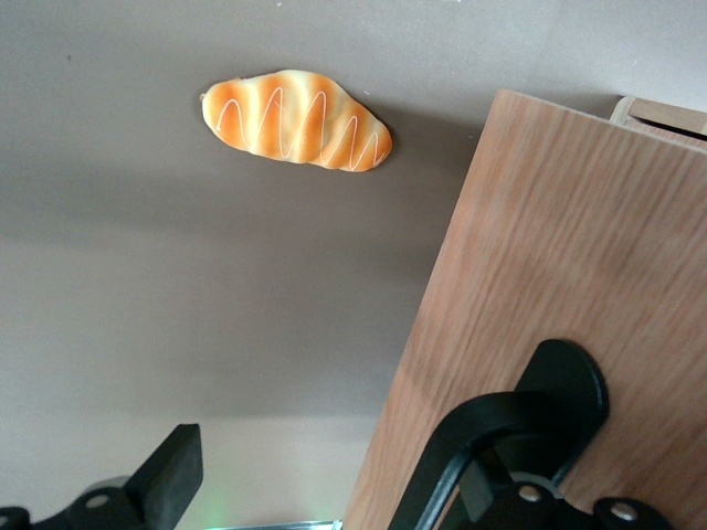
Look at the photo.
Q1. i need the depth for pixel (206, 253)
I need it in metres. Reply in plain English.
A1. From the lens, pixel (206, 253) is about 0.353 m away.

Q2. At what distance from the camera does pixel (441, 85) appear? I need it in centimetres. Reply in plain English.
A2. Relative to the camera, pixel (441, 85) sits at a depth of 32.7 cm.

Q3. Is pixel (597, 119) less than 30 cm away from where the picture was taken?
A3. Yes.

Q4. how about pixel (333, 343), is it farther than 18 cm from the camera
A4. Yes.

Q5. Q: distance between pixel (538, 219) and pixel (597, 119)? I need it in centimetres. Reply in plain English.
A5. The distance from pixel (538, 219) to pixel (597, 119) is 3.6 cm.

